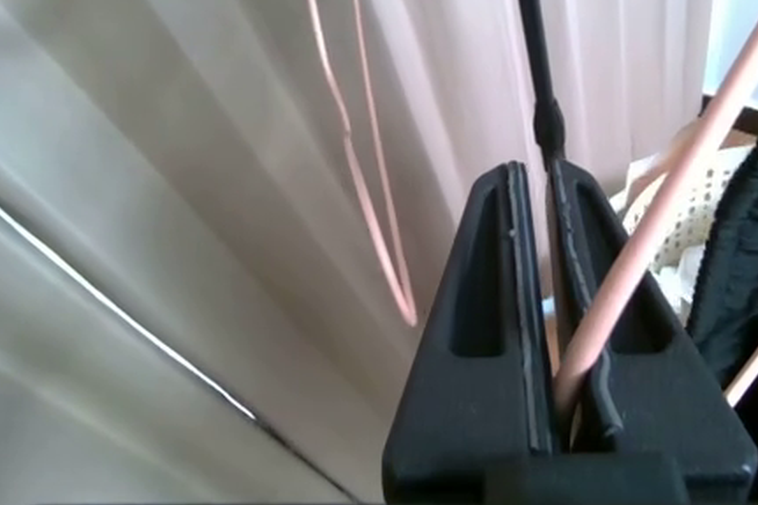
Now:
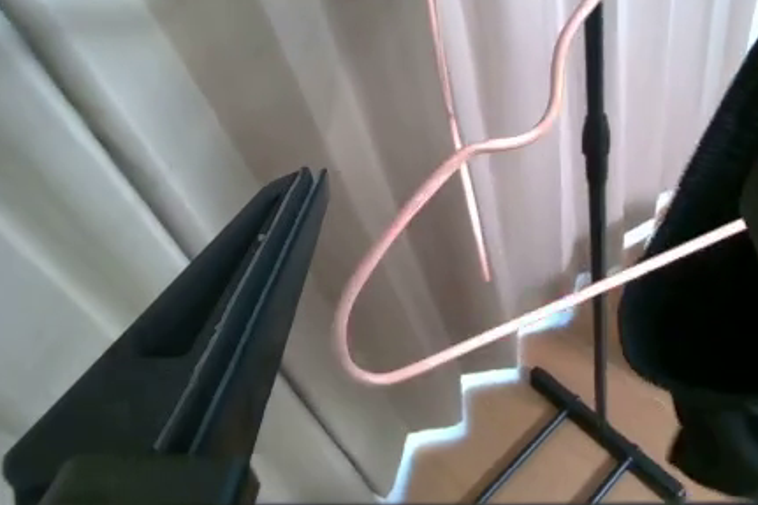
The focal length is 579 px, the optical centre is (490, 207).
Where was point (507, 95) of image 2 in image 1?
[461, 90]
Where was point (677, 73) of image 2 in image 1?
[641, 49]
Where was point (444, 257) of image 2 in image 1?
[412, 265]
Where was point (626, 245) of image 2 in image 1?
hidden
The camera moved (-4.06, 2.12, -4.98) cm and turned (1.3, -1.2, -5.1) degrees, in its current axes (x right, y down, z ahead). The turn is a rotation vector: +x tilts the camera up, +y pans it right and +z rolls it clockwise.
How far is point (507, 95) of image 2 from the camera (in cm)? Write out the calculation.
Match in image 1: (461, 90)
Lens distortion: small
Without the rotation = (461, 90) rotated by (-1.3, 1.2, 5.1) degrees = (483, 102)
Parallax in x = 483 - 507 = -24 px
Pixels from centre = 483 - 490 = -7 px
Depth = (focal length * move right - pixels from centre * move ahead) / parallax = (579 * (-4.06) - (-7) * (-4.98)) / (-24) = (-2350.74 - 34.86) / (-24) = -2385.6 / (-24) = 99.4 cm
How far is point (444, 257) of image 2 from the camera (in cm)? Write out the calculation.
Match in image 1: (412, 265)
Lens distortion: small
Without the rotation = (412, 265) rotated by (-1.3, 1.2, 5.1) degrees = (419, 271)
Parallax in x = 419 - 444 = -25 px
Pixels from centre = 419 - 490 = -71 px
Depth = (focal length * move right - pixels from centre * move ahead) / parallax = (579 * (-4.06) - (-71) * (-4.98)) / (-25) = (-2350.74 - 353.58) / (-25) = -2704.32 / (-25) = 108.2 cm
